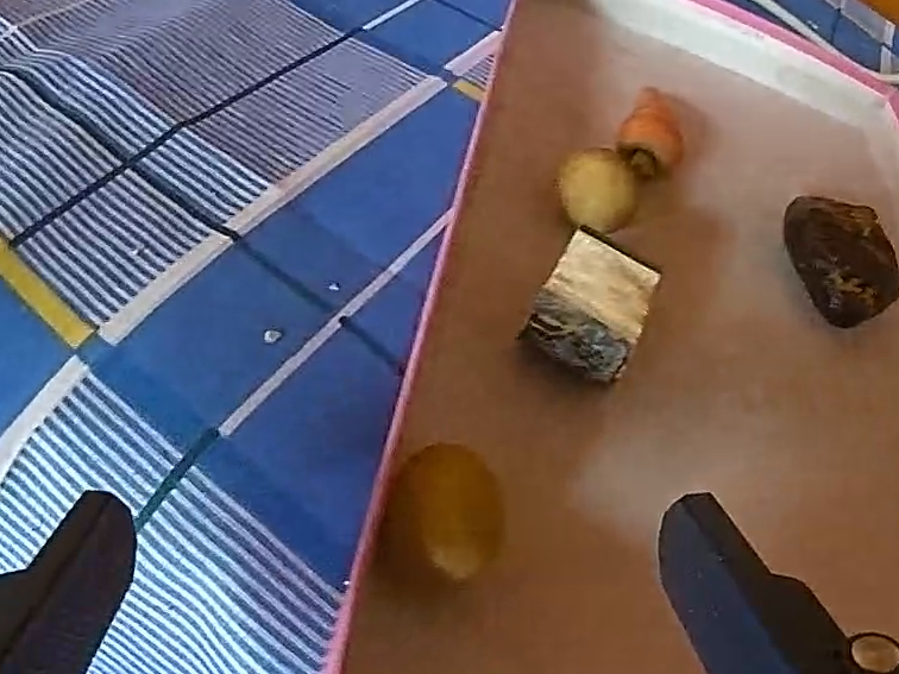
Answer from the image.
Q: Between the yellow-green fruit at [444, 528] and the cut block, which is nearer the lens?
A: yellow-green fruit
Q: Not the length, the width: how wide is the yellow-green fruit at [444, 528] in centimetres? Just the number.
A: 2.3
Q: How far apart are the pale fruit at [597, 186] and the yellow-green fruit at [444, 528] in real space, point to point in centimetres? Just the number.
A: 10.8
